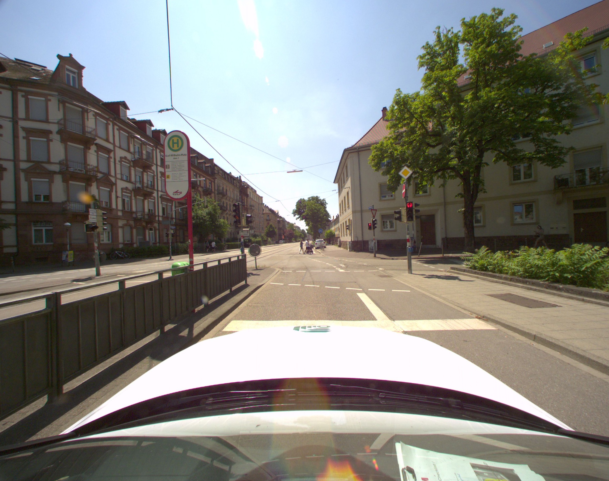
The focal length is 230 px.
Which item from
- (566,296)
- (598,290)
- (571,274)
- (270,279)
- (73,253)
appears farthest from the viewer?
(73,253)

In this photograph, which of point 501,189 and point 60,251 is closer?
point 501,189

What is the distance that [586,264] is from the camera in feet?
16.9

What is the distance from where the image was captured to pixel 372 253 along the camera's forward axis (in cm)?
2034

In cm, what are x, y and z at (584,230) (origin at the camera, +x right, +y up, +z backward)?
(1825, 54, -1508)

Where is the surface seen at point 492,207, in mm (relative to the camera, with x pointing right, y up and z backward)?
(14471, 2457, -17909)

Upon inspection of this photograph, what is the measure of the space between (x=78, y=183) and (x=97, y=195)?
1.83 meters

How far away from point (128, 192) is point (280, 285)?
2941cm

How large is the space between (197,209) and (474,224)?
36928 mm

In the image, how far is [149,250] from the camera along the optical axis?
26458 mm

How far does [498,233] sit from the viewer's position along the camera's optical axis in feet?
58.3

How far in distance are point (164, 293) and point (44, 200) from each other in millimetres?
27952

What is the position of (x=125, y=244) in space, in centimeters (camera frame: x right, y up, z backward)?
(-2145, -59, -2672)

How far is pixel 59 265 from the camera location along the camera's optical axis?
64.3 ft

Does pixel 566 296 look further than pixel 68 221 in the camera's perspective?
No

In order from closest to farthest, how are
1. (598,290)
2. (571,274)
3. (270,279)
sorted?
(598,290)
(571,274)
(270,279)

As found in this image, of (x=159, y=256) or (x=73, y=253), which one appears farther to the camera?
(x=159, y=256)

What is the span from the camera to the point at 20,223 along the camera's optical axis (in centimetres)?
1978

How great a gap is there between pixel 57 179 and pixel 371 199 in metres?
29.1

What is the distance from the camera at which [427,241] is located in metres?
21.2

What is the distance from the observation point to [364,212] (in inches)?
899

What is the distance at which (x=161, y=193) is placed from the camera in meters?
33.1

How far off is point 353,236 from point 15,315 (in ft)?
70.2
